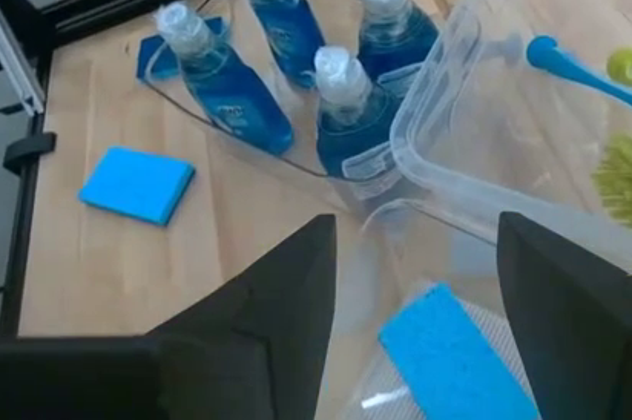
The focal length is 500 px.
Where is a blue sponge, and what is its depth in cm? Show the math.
Pixel: (137, 183)
Edge pixels: (126, 215), (145, 152)
Size in the image = sqrt((145 - 126)^2 + (215 - 152)^2) = 66 px
Physical size: about 6.7 cm
Distance from the camera = focal length * physical size / size in the image = 500 * 6.7 / 66 = 50.8 cm
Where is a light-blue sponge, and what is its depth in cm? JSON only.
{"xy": [464, 385], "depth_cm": 32.4}
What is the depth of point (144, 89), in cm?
57.4
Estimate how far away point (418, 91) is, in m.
0.300
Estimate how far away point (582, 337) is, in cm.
7.1
